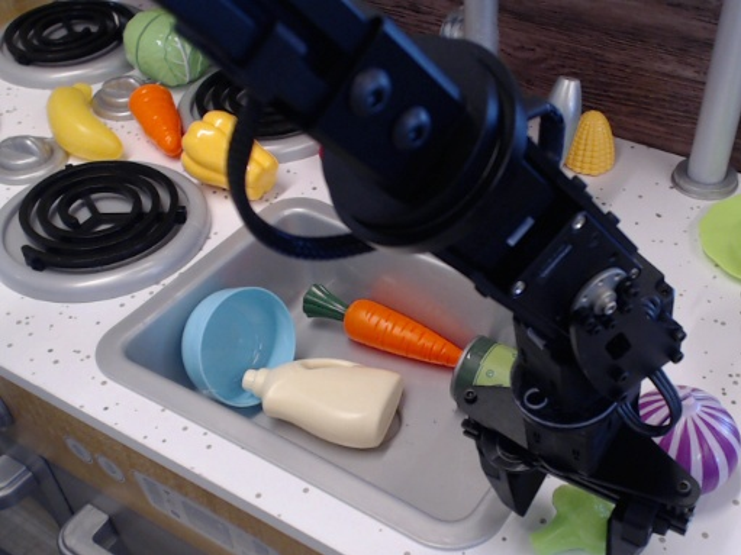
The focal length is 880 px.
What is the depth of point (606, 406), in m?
0.296
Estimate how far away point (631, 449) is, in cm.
33.5
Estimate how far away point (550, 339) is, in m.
0.273
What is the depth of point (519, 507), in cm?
39.6
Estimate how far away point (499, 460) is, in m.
0.360
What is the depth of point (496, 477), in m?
0.371
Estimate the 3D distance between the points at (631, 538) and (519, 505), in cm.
6.4
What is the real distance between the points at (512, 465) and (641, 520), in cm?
5.8
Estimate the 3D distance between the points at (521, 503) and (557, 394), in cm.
12.0
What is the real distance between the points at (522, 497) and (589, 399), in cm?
11.3
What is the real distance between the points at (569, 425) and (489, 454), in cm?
7.3
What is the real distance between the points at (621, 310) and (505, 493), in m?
0.153
